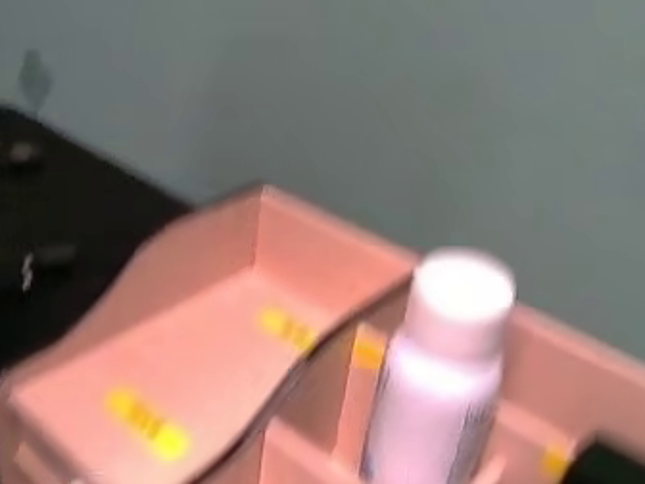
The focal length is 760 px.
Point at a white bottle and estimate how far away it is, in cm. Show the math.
Position in the image: (438, 392)
Endpoints: (385, 365), (499, 394)
Size in pixels = sqrt((499 - 385)^2 + (394 - 365)^2) = 118 px
True size ≈ 4.1 cm
Distance from the camera = focal length * true size / size in pixels = 760 * 4.1 / 118 = 26.4 cm
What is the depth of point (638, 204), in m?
0.43
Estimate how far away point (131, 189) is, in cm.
73.0
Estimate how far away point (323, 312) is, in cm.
42.8
